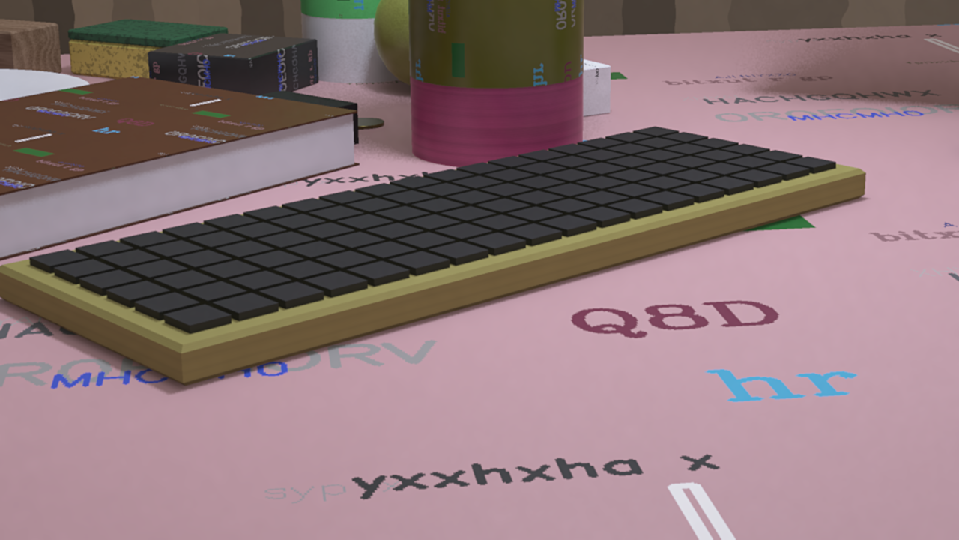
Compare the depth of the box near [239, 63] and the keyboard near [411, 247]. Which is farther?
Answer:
box
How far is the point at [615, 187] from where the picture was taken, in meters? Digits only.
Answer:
0.736
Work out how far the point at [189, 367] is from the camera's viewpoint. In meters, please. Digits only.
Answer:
0.551
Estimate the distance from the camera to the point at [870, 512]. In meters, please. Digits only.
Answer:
0.455
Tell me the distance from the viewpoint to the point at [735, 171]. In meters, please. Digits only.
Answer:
0.758
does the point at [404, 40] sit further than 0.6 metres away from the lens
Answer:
Yes.
